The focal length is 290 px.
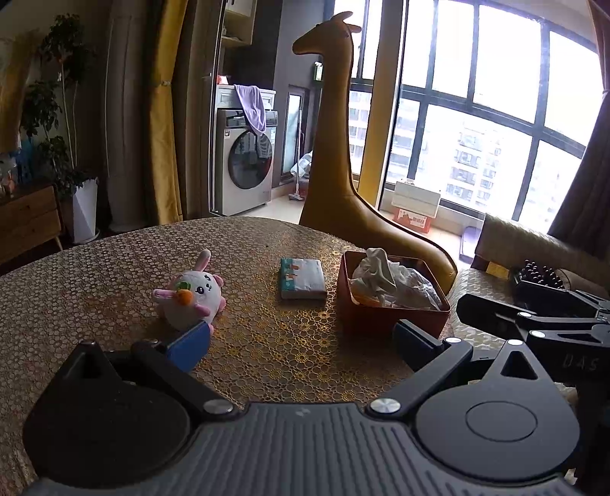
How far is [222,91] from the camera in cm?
163.4

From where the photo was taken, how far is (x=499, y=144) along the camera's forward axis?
192.1 cm

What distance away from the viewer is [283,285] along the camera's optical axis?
51.8cm

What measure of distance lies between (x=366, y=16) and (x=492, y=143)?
68.22 inches

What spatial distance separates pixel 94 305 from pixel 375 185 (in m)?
1.094

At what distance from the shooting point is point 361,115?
2510mm

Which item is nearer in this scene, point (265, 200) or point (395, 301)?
point (395, 301)

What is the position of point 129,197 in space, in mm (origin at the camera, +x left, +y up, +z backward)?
(1130, 367, -1592)

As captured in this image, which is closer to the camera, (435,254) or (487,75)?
(435,254)

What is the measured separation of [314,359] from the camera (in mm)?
396

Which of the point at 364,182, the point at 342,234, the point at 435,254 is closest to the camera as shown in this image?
the point at 435,254

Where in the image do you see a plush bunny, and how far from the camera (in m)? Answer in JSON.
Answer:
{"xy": [192, 295], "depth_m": 0.375}

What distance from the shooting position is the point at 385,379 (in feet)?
1.208

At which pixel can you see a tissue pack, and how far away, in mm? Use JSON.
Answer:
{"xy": [302, 279], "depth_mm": 540}

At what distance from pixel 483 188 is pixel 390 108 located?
173.4 cm

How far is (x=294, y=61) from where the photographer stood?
217.6 cm

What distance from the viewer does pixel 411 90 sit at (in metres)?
2.151

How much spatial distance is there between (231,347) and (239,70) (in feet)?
8.295

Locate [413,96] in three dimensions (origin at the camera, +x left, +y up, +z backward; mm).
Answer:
(-1003, 1426, -2170)

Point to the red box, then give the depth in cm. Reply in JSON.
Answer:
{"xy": [361, 317], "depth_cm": 42.6}

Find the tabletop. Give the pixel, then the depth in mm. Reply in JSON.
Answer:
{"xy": [95, 275], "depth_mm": 496}
